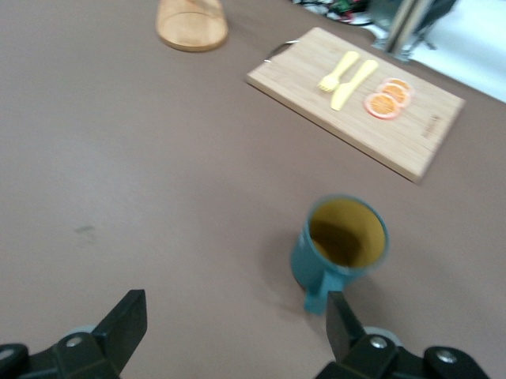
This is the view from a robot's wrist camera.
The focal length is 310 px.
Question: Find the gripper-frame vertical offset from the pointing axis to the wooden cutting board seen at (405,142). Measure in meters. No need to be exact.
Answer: 0.11 meters up

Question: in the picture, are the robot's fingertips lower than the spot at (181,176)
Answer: yes

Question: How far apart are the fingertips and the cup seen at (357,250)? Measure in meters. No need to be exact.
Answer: 0.22 meters

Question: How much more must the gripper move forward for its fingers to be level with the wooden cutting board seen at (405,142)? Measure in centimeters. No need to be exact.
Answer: 33 centimeters

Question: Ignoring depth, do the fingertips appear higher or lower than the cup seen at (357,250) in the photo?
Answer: lower

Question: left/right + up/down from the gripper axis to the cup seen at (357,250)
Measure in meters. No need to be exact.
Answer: 0.13 meters right and 0.02 meters down

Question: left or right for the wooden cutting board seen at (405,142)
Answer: right

